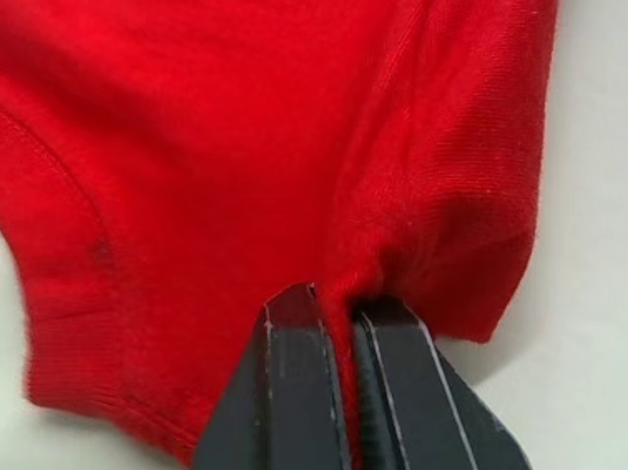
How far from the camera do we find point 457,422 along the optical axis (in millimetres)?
65

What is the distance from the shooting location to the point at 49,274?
0.113 m

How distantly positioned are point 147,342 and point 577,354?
0.227ft

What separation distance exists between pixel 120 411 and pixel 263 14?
82mm

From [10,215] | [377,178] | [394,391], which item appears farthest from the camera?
[10,215]

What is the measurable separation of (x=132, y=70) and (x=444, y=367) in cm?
9.1

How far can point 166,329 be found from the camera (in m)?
0.104

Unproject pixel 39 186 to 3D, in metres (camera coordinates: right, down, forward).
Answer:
(-0.054, -0.010, 0.124)

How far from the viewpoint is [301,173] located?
0.374ft

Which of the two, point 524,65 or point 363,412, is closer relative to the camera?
point 363,412

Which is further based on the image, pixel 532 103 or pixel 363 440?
pixel 532 103

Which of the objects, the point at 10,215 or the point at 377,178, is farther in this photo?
the point at 10,215

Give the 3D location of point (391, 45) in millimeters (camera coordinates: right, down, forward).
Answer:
(12, -31, 108)

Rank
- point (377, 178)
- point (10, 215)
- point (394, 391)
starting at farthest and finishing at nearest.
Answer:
point (10, 215) > point (377, 178) > point (394, 391)

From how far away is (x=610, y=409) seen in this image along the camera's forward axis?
0.343ft

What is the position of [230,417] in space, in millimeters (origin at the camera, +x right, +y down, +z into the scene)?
(-9, 19, 65)

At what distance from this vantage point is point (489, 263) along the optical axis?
9.9 centimetres

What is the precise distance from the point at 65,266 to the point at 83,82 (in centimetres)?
4.1

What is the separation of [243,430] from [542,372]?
6.2 cm

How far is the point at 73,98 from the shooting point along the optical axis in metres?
0.132

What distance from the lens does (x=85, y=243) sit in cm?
11.6

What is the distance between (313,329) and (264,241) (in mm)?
38

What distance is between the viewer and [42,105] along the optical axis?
0.134 metres
